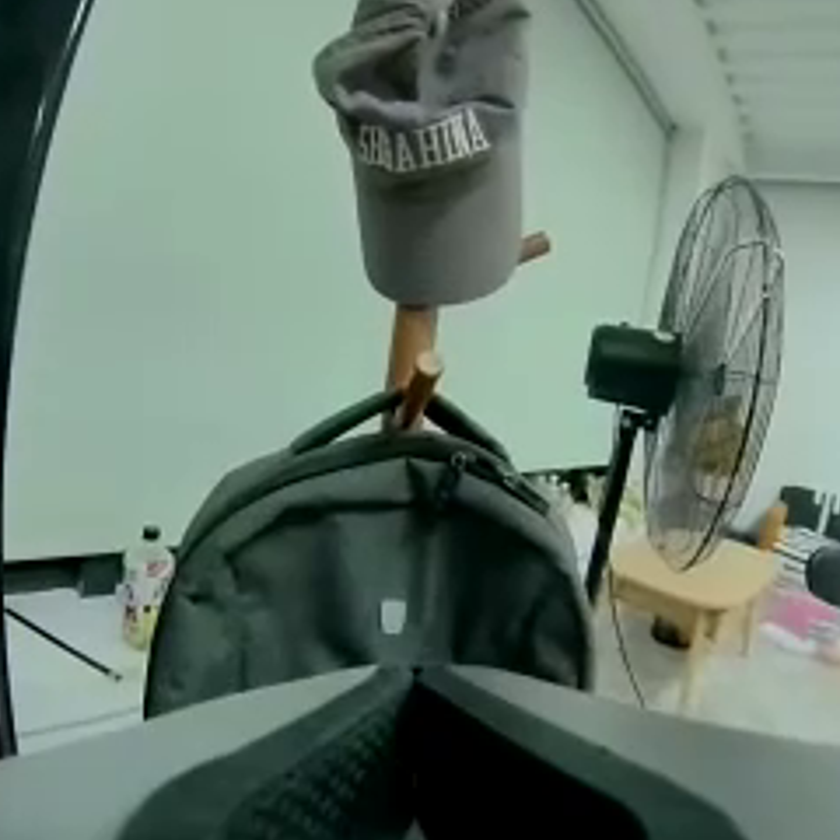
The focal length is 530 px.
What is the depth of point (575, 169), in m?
1.95
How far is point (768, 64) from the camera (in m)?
2.23
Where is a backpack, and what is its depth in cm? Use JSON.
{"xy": [337, 551], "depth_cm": 33.2}
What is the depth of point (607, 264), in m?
2.30
